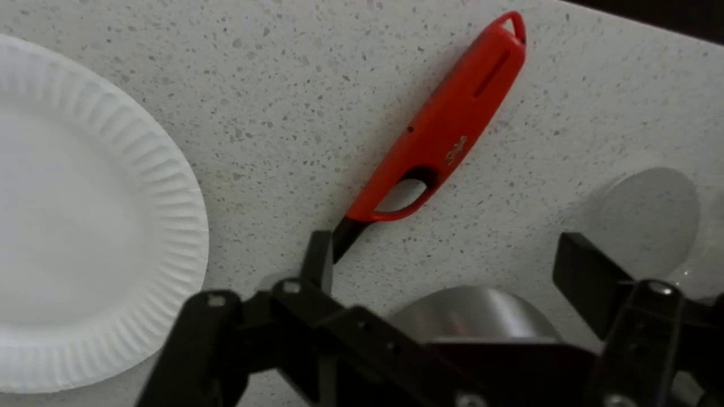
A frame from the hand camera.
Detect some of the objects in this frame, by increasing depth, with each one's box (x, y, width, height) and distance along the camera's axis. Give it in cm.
1. red lighter: [333, 11, 192, 251]; 23.9 cm
2. white paper plate: [0, 35, 208, 358]; 26.1 cm
3. metal bowl: [389, 286, 170, 57]; 28.7 cm
4. clear plastic cup: [582, 154, 119, 125]; 31.6 cm

